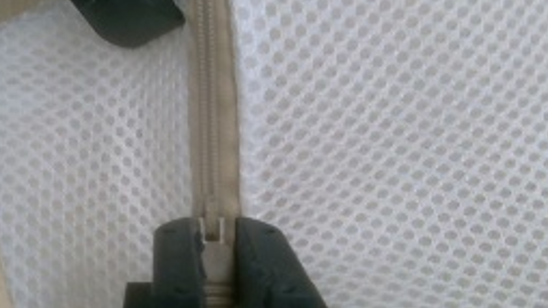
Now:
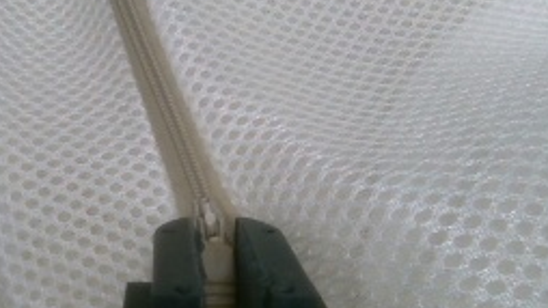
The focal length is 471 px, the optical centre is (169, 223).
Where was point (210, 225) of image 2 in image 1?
moved
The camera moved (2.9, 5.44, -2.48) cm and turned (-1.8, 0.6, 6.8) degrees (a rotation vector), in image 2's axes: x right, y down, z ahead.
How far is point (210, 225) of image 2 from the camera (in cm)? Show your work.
In image 1: it moved, so can't triangulate
Estimated depth ≈ 9.8 cm
